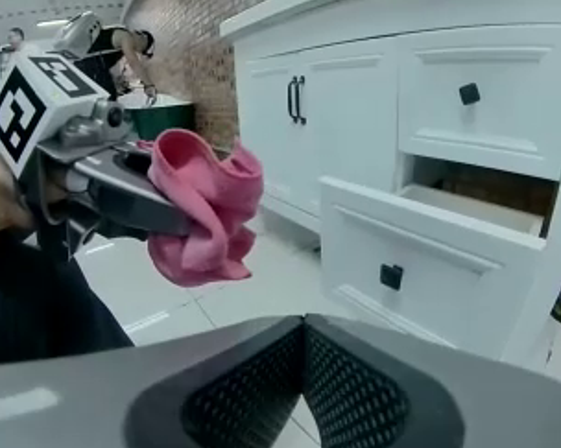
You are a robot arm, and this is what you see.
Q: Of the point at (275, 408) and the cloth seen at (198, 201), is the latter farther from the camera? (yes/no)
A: yes
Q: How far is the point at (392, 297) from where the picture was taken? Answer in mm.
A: 366 millimetres
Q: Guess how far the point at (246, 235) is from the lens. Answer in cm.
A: 21.1 centimetres
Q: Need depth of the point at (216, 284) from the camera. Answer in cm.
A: 88.0 centimetres
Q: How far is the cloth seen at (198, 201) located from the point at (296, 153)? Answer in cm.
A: 61.7 centimetres
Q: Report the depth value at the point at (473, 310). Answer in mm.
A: 266 millimetres
